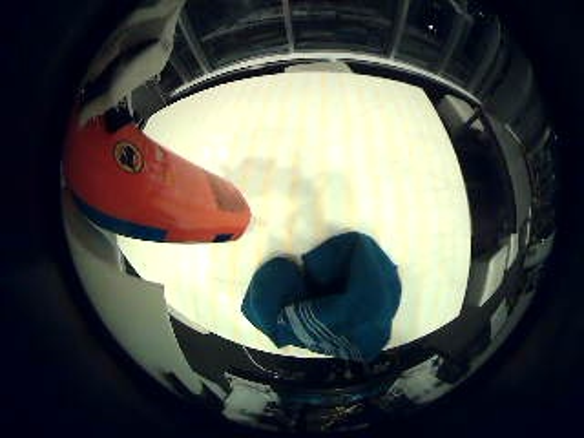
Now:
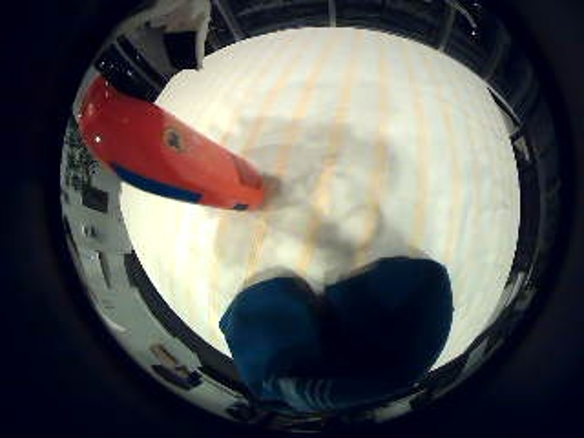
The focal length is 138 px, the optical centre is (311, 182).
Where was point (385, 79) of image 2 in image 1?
[326, 121]
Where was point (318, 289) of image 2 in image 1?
[299, 261]
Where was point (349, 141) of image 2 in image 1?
[303, 173]
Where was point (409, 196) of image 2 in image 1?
[342, 199]
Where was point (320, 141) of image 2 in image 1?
[286, 176]
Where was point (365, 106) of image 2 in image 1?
[312, 148]
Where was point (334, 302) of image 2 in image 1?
[307, 262]
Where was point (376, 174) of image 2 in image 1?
[320, 190]
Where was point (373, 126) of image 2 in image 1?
[317, 161]
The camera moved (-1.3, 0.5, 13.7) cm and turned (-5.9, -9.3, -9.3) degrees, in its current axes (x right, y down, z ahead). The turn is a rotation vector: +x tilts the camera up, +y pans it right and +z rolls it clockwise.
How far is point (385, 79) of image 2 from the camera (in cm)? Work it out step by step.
Same point in image 1: (326, 121)
Lens distortion: too large to triangulate
Depth by eye ≈ 21.2 cm
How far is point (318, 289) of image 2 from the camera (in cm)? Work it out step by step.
Same point in image 1: (299, 261)
Lens distortion: too large to triangulate
Depth by eye ≈ 13.8 cm
